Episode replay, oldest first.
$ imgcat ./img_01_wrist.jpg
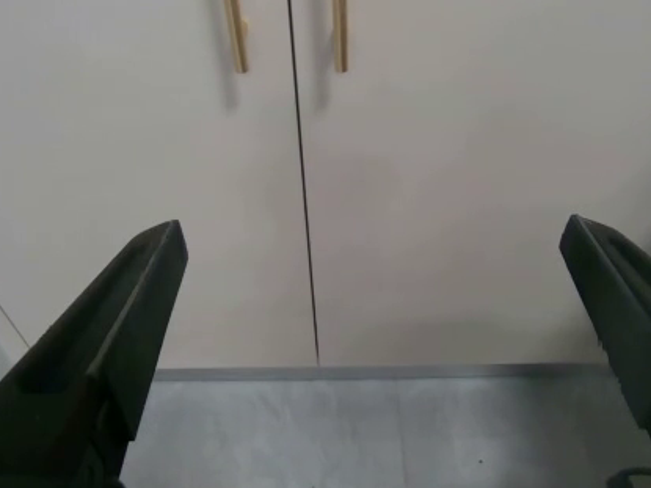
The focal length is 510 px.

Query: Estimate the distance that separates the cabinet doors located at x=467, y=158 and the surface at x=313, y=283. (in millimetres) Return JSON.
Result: {"result_mm": 236}
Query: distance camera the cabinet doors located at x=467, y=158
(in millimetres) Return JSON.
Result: {"result_mm": 490}
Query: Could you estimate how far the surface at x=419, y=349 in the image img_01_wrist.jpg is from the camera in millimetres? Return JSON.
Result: {"result_mm": 710}
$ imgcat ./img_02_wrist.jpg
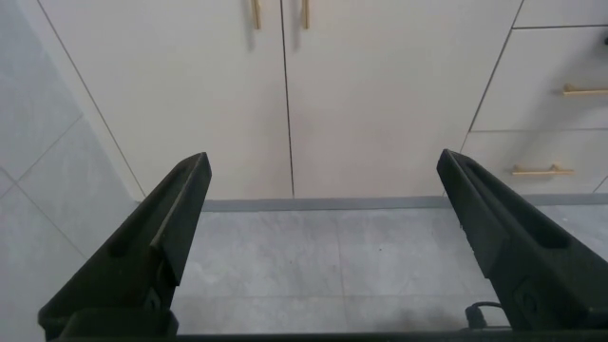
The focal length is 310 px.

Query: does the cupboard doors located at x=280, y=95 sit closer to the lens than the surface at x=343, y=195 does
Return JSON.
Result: {"result": true}
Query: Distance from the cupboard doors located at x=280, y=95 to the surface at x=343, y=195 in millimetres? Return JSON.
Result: {"result_mm": 344}
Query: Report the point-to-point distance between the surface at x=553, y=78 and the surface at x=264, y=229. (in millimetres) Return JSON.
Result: {"result_mm": 779}
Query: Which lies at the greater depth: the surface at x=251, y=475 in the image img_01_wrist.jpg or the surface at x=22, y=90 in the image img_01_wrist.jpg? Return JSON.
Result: {"result": "surface at x=251, y=475 in the image img_01_wrist.jpg"}
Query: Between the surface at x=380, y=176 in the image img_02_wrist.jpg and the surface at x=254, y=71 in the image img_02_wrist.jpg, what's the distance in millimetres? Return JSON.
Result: {"result_mm": 408}
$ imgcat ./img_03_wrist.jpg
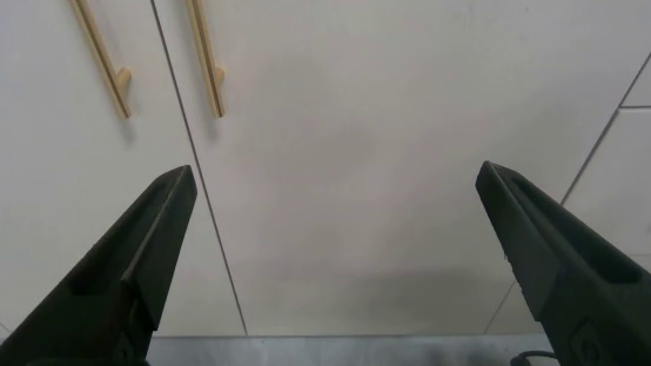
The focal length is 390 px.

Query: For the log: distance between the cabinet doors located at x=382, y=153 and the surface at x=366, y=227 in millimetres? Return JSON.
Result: {"result_mm": 111}
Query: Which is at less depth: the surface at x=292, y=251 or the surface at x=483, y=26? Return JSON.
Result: {"result": "surface at x=483, y=26"}
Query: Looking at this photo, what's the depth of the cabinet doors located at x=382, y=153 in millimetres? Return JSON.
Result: {"result_mm": 367}
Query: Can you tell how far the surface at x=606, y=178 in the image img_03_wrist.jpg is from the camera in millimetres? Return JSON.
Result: {"result_mm": 398}
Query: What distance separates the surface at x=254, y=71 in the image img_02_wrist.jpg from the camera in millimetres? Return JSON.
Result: {"result_mm": 590}
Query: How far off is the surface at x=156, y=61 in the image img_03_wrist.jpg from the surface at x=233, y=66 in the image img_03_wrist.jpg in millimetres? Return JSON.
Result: {"result_mm": 60}
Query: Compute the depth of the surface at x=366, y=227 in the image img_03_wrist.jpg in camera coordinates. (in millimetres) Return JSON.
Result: {"result_mm": 443}
